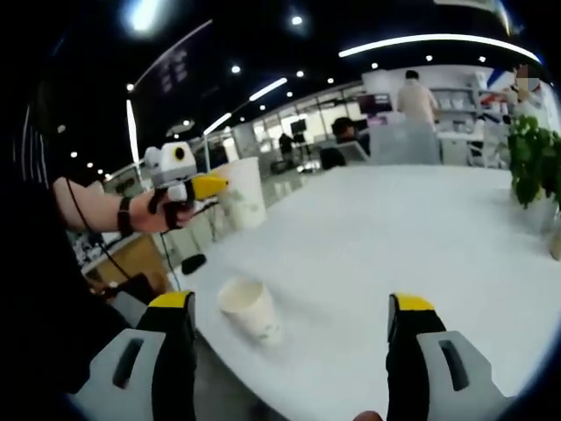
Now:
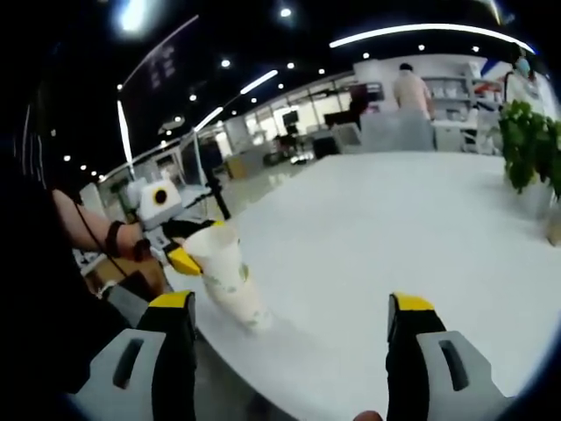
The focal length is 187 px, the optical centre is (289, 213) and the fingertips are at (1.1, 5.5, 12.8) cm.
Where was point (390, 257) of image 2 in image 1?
[396, 270]
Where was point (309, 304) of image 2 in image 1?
[315, 314]
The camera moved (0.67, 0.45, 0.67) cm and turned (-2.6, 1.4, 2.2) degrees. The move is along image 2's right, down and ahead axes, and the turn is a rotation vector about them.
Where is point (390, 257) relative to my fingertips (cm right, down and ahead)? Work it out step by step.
In image 1: (396, 270)
Lens distortion: too large to triangulate
Estimated depth ≈ 31.6 cm
Right of the camera ≈ 19.4 cm
Down from the camera ≈ 8.5 cm
Offset = (right, down, depth) − fingertips = (19.4, 8.5, 31.6) − (1.1, 5.5, 12.8) = (18.3, 3.0, 18.8) cm
Would closing now pinch that exact spot? no
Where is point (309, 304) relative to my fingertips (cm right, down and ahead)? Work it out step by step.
In image 1: (315, 314)
Lens distortion: too large to triangulate
Estimated depth ≈ 28.6 cm
Right of the camera ≈ 3.4 cm
Down from the camera ≈ 15.4 cm
Offset = (right, down, depth) − fingertips = (3.4, 15.4, 28.6) − (1.1, 5.5, 12.8) = (2.3, 9.9, 15.8) cm
Would closing now pinch that exact spot? no
